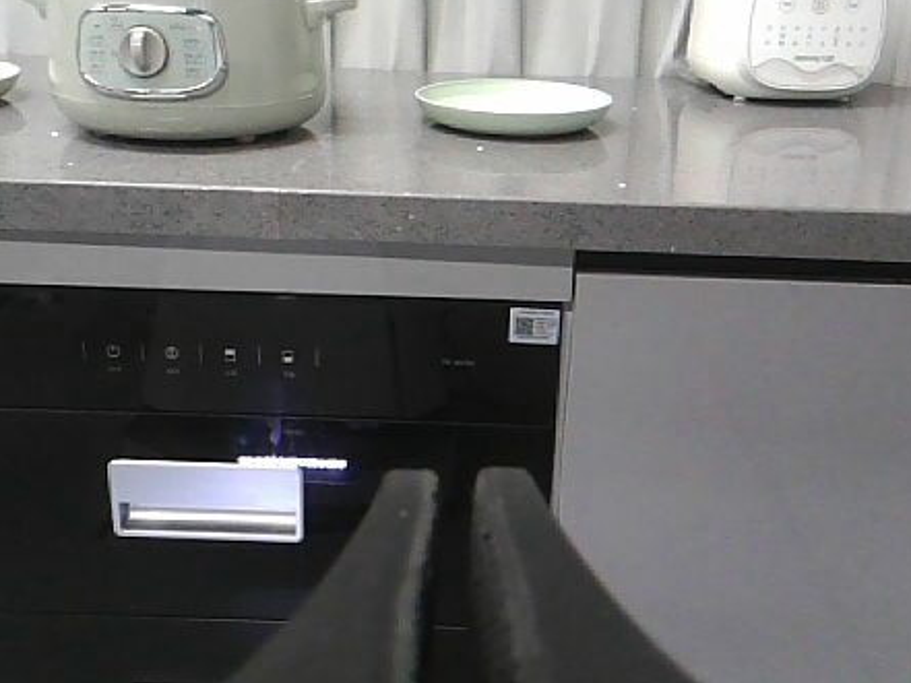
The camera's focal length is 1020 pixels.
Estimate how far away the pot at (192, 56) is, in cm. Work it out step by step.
True span ≈ 23.3 cm
Edges: (48, 52), (325, 60)
Span in pixels = √((325 - 48)² + (60 - 52)²) = 277 px
Distance from the camera = focal length × true span / span in pixels = 1020 × 23.3 / 277 = 85.8 cm
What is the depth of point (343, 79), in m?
1.259
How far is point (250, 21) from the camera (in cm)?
85.2
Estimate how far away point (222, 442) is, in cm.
86.2
